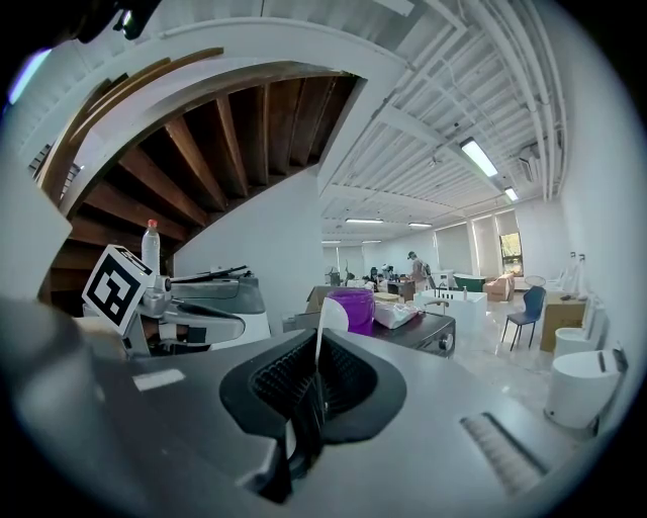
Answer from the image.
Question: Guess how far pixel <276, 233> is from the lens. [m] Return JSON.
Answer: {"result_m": 1.687}

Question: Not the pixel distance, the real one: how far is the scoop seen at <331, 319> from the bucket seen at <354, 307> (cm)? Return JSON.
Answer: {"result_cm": 35.1}

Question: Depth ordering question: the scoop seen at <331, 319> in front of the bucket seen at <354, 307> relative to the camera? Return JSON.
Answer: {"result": true}

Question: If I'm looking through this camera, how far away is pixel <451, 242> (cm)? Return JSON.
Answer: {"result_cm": 425.9}

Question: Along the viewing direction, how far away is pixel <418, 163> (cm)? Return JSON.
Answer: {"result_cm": 194.6}

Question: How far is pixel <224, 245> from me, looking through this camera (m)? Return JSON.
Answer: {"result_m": 1.476}

